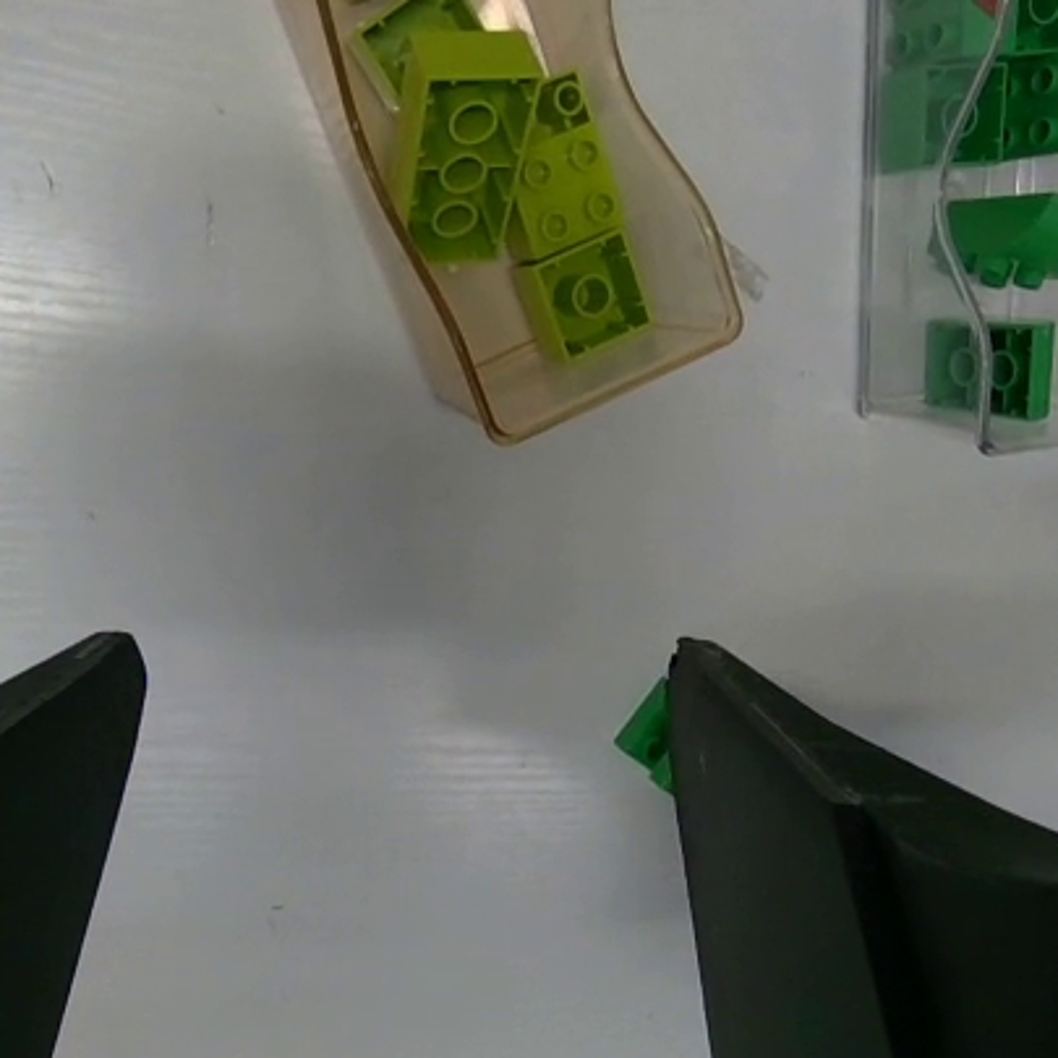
Okay, and how long is the green brick at (468, 82)?
=> about 65mm
What depth does the camera see the green brick at (468, 82) at?
=> about 256mm
